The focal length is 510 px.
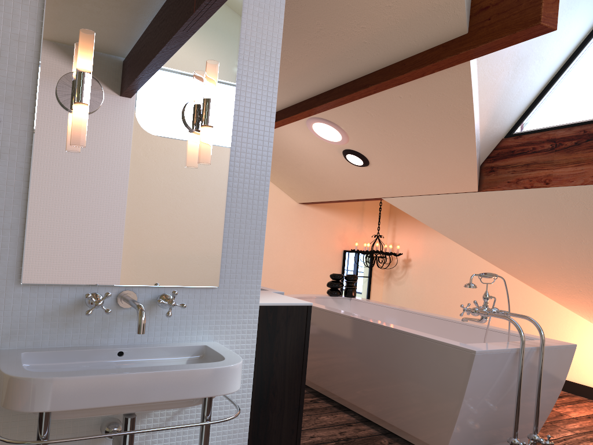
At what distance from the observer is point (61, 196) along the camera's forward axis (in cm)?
151

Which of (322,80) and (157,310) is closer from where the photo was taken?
(157,310)

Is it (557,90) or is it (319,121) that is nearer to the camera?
(557,90)

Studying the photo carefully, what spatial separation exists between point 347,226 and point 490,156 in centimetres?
280

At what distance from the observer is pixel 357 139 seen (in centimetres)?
385

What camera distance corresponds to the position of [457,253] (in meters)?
5.51

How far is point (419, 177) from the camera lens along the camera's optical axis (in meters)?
3.88

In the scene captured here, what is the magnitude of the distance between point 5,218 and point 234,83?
84cm

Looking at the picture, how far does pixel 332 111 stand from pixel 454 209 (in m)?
1.20

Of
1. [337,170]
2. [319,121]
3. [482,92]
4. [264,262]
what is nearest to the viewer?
[482,92]

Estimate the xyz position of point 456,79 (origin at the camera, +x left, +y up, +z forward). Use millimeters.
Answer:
(-841, 861, 2705)

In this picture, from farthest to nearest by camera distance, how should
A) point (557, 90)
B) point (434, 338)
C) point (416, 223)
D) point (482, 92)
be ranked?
point (416, 223) → point (557, 90) → point (482, 92) → point (434, 338)

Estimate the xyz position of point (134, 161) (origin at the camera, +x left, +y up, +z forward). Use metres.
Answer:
(0.51, 0.25, 1.61)

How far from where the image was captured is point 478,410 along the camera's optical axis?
2.61 m

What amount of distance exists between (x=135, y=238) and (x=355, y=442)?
195cm

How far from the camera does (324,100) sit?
3.42 m

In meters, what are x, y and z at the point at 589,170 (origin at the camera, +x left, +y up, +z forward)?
(-1.68, 0.42, 2.95)

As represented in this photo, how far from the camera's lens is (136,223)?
162 centimetres

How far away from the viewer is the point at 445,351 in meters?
2.62

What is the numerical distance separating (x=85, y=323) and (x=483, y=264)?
443cm

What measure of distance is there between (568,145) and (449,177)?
80 cm

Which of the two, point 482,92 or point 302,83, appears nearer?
point 482,92

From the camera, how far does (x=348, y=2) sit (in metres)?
2.54
